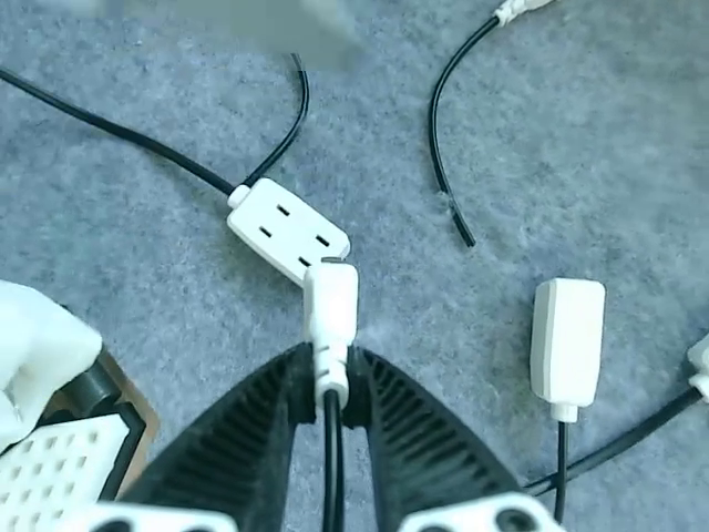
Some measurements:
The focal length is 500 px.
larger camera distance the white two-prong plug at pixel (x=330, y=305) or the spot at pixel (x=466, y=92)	the spot at pixel (x=466, y=92)
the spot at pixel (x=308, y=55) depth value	9.8 inches
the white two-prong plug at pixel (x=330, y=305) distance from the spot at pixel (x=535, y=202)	5.5 inches
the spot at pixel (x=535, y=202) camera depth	9.1 inches
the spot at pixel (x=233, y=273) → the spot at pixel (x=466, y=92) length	5.6 inches
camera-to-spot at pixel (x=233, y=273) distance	9.1 inches
